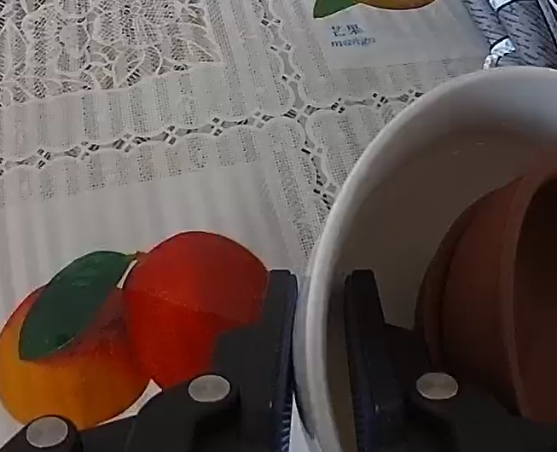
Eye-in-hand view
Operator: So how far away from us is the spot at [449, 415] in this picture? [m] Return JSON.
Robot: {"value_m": 0.073}
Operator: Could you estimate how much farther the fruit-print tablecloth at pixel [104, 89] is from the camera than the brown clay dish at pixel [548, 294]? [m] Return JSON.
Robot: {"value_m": 0.038}
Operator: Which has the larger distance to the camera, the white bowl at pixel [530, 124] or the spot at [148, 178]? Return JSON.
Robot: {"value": "spot at [148, 178]"}
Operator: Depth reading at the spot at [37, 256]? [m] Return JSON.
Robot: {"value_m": 0.140}
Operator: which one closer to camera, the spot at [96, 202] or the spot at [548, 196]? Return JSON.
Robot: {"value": "spot at [548, 196]"}
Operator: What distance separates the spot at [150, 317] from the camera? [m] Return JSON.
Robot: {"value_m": 0.139}
